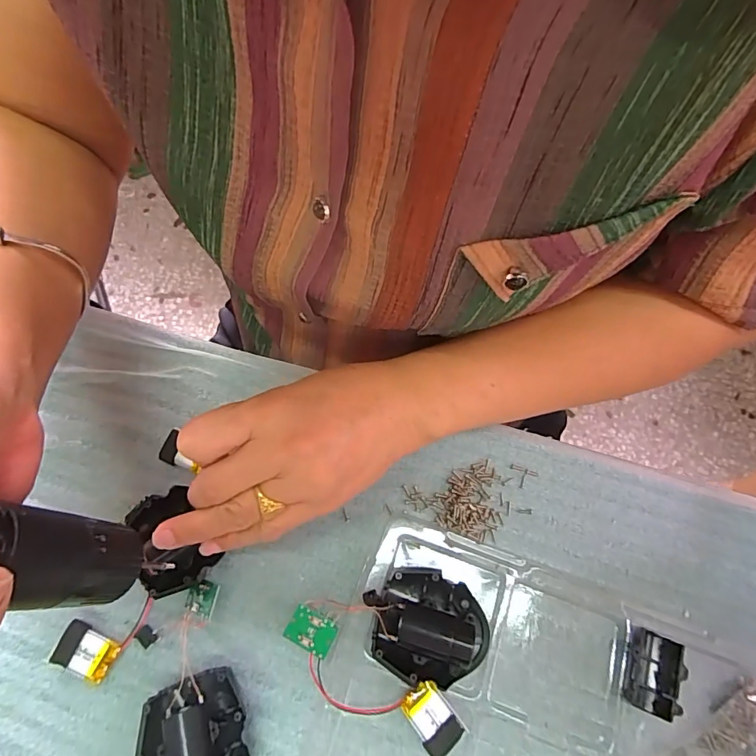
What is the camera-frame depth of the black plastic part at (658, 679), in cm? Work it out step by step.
Opposite edges: (654, 632), (654, 716)
Actual span parallel to the image plane ≈ 4.4 cm
Apparent span = 716 - 632 = 84 px
Focal length ≈ 450 px
Distance = focal length * actual span / apparent span = 450 * 4.4 / 84 = 23.6 cm
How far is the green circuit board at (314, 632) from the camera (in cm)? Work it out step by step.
Opposite edges: (290, 618), (333, 643)
Actual span parallel to the image plane ≈ 2.7 cm
Apparent span = sqrt((333 - 290)^2 + (643 - 618)^2) = 50 px
Distance = focal length * actual span / apparent span = 450 * 2.7 / 50 = 24.3 cm
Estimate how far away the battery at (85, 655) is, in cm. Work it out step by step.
Opposite edges: (61, 636), (111, 666)
Actual span parallel to the image plane ≈ 3.2 cm
Apparent span = sqrt((111 - 61)^2 + (666 - 636)^2) = 58 px
Distance = focal length * actual span / apparent span = 450 * 3.2 / 58 = 24.8 cm
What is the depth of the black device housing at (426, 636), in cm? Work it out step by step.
Opposite edges: (371, 631), (490, 631)
Actual span parallel to the image plane ≈ 6.3 cm
Apparent span = 490 - 371 = 119 px
Distance = focal length * actual span / apparent span = 450 * 6.3 / 119 = 23.8 cm
